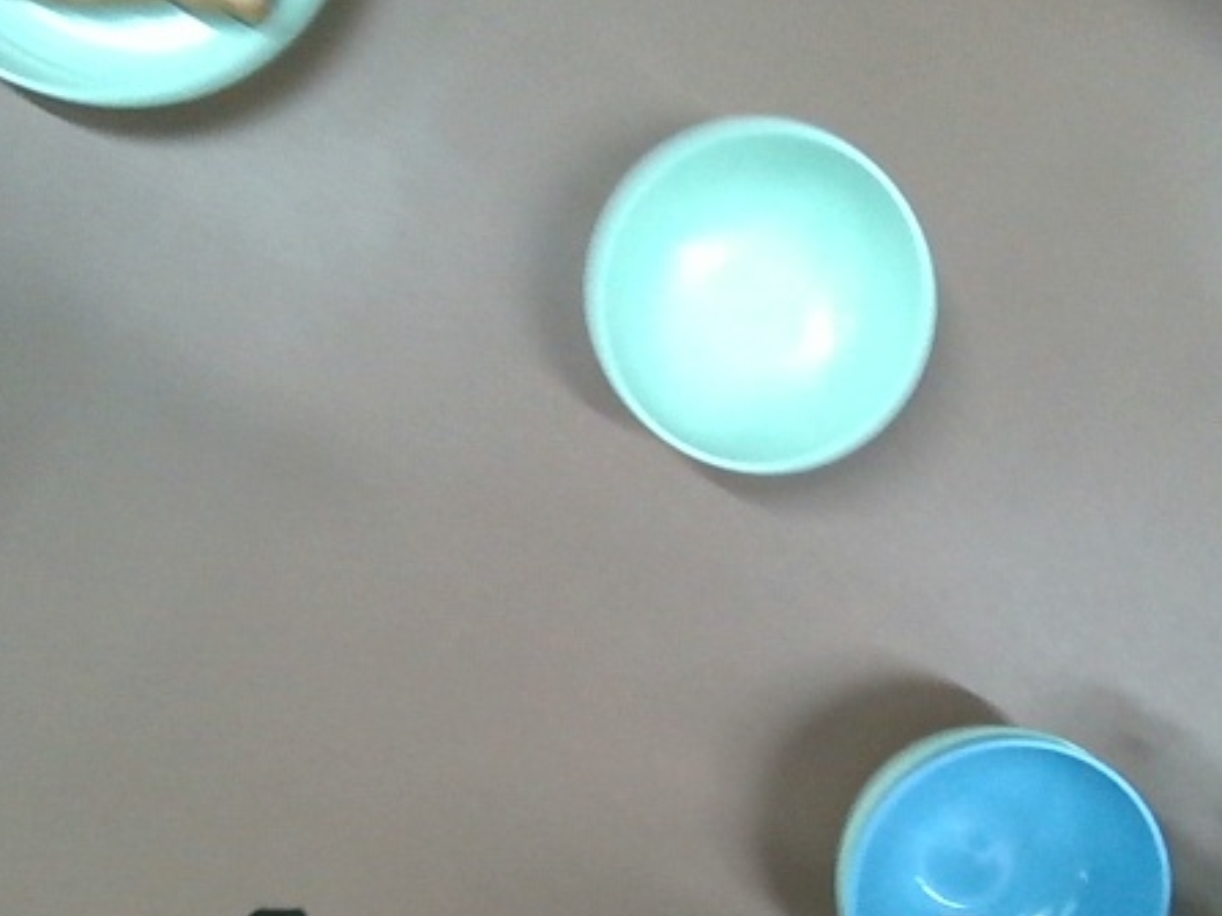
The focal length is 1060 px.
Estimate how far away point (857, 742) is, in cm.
49.4
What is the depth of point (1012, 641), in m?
0.49
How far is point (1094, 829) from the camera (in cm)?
46.4
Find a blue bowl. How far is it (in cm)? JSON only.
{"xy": [999, 824], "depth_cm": 48.6}
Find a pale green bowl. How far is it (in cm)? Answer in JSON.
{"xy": [755, 277], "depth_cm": 45.5}
